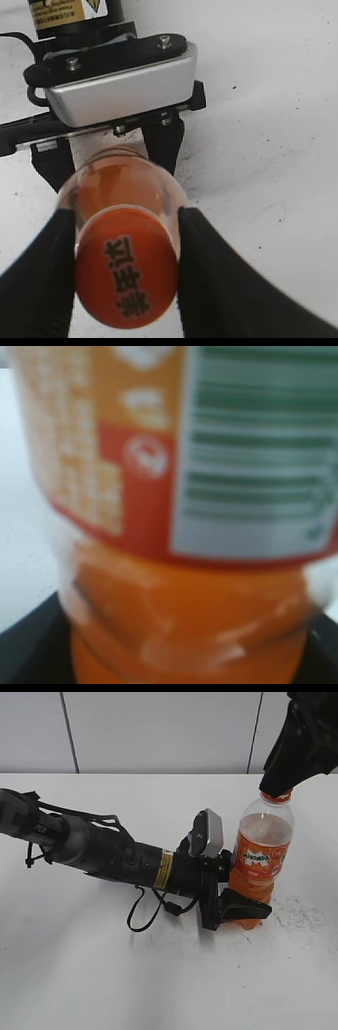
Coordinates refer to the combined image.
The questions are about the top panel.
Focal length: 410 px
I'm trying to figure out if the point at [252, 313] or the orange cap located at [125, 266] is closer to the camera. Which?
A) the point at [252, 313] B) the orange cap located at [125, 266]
A)
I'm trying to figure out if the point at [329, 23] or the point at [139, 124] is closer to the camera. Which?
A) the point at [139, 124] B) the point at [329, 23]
A)
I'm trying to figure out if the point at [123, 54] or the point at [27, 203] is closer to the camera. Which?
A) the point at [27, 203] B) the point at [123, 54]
B)
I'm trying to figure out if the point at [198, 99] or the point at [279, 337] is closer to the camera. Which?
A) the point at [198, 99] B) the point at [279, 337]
B)
